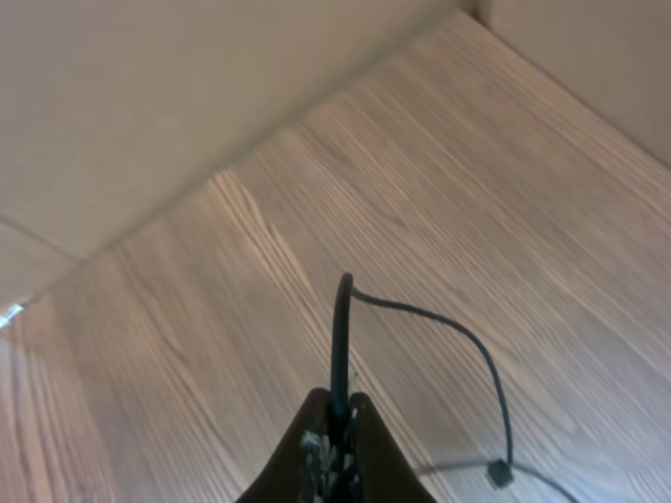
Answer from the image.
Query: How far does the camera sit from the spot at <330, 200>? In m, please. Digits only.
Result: 0.544
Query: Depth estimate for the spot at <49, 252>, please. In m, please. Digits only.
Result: 0.544
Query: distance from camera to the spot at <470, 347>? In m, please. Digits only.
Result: 0.446
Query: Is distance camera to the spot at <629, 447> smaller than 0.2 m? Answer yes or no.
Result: no
